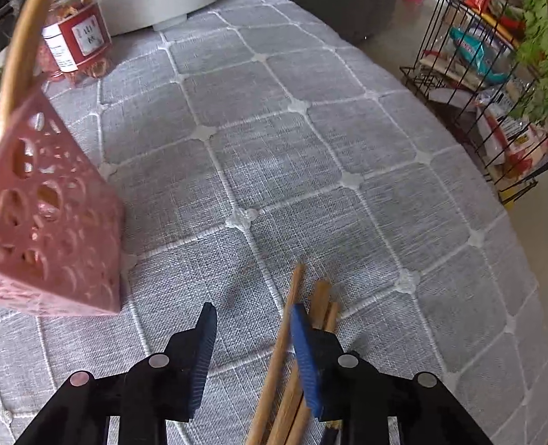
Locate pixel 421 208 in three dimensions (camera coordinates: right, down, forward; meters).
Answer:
(0.097, -0.011, 0.156)

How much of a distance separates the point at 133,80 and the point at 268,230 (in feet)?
0.605

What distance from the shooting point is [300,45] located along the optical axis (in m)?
0.218

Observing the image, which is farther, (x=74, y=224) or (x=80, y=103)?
(x=80, y=103)

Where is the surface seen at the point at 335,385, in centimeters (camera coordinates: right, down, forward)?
(1.9, 4.8, 6.7)

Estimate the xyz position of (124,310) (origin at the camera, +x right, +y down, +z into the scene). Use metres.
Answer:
(-0.078, 0.045, 0.118)

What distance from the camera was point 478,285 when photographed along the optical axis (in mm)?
136

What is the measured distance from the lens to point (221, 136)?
16.6cm

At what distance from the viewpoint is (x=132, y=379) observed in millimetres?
60

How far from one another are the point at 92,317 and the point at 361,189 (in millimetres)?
173

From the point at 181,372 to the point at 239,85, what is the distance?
0.193 m

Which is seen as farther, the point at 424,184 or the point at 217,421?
the point at 424,184

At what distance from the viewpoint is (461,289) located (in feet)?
0.443

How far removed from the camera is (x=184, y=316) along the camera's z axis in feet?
0.398

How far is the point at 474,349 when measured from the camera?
119 millimetres

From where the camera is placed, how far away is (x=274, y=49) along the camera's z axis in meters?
0.212

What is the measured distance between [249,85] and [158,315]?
173mm

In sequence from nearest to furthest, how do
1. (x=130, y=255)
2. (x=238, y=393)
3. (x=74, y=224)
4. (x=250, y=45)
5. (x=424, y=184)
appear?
(x=74, y=224), (x=238, y=393), (x=130, y=255), (x=424, y=184), (x=250, y=45)

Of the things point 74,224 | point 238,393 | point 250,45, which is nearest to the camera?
point 74,224

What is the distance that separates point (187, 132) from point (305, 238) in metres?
0.104

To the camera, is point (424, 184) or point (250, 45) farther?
point (250, 45)

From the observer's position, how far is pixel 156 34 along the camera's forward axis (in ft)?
0.720

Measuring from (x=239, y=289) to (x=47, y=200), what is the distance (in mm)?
96
